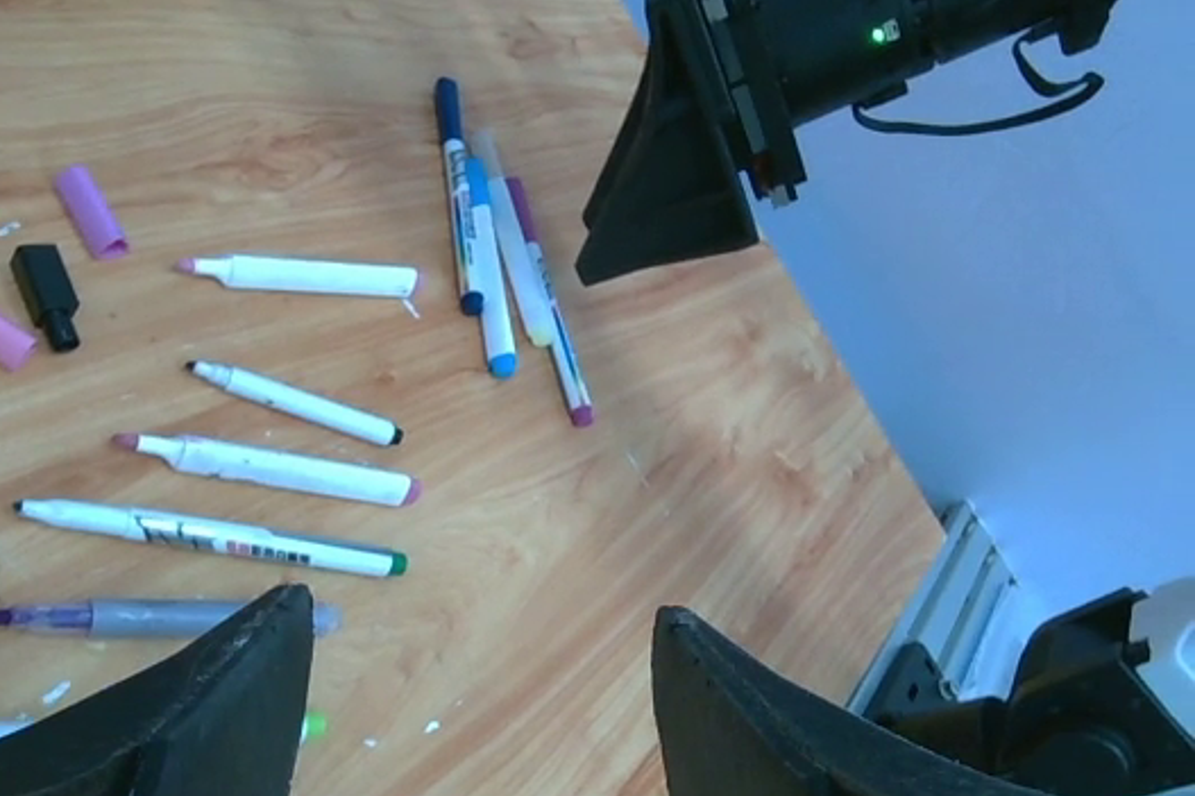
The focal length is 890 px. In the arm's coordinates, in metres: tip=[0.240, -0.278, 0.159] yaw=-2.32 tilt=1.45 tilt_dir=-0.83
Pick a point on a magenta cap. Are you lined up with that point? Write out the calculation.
Magenta cap: at (89, 209)
Where the gripper would land if lowered straight down: (173, 786)
Offset right in the picture ≈ -0.073 m
Offset up in the picture ≈ 0.177 m
Picture right, in the arm's axes = (cos(yaw), sin(yaw)) = (cos(-2.32), sin(-2.32)) = (-0.681, -0.732)
Picture up, in the arm's axes = (-sin(yaw), cos(yaw)) = (0.732, -0.681)
Move = offset right × picture right + offset up × picture up = -0.073 × (-0.681, -0.732) + 0.177 × (0.732, -0.681) = (0.179, -0.067) m
New position = tip + move = (0.240, -0.278) + (0.179, -0.067) = (0.419, -0.345) m
Distance to move = √(0.179² + (-0.067)²) = 0.191 m
Lined up (within 0.02 m)? 0.191 ≥ 0.02, so no
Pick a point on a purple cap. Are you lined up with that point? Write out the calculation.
Purple cap: at (511, 182)
Where the gripper would land if lowered straight down: (173, 786)
Offset right in the picture ≈ 0.104 m
Offset up in the picture ≈ 0.324 m
Picture right, in the arm's axes = (cos(yaw), sin(yaw)) = (cos(-2.32), sin(-2.32)) = (-0.681, -0.732)
Picture up, in the arm's axes = (-sin(yaw), cos(yaw)) = (0.732, -0.681)
Move = offset right × picture right + offset up × picture up = 0.104 × (-0.681, -0.732) + 0.324 × (0.732, -0.681) = (0.166, -0.297) m
New position = tip + move = (0.240, -0.278) + (0.166, -0.297) = (0.406, -0.575) m
Distance to move = √(0.166² + (-0.297)²) = 0.340 m
Lined up (within 0.02 m)? 0.340 ≥ 0.02, so no
